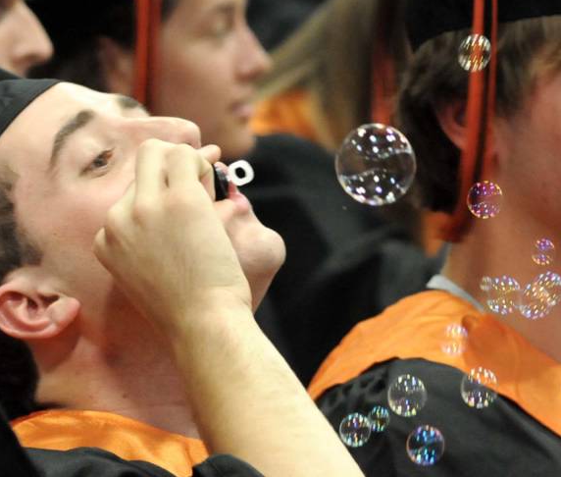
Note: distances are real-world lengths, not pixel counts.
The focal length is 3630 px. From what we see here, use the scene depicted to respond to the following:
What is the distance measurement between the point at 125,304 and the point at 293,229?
428cm

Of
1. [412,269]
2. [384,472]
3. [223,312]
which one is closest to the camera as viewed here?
[223,312]

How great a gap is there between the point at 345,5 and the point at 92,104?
4557 mm

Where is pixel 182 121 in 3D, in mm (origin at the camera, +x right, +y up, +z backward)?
(-133, 160, -4956)

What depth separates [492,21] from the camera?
562 centimetres

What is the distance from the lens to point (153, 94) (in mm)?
8154

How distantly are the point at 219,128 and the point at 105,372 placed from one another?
3.51m

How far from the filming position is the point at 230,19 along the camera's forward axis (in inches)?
337

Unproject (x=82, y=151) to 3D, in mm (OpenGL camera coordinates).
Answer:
(-266, 117, -4901)

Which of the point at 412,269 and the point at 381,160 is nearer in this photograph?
the point at 381,160

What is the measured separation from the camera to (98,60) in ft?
26.6

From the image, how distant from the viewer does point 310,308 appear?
839 cm

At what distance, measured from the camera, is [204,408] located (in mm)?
4336

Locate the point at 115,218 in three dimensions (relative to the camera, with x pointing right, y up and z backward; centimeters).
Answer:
(-21, 3, -456)

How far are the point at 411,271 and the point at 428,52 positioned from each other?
2399 millimetres

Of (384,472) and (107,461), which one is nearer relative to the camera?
(107,461)

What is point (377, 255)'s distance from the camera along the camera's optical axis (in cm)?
847

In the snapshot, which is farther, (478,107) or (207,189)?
(478,107)

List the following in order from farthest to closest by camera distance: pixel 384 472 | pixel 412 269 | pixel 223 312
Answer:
pixel 412 269 → pixel 384 472 → pixel 223 312

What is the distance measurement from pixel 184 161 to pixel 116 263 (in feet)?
0.51

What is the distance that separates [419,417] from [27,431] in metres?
0.74

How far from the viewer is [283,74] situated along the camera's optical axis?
965cm

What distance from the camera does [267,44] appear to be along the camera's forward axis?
11828 millimetres
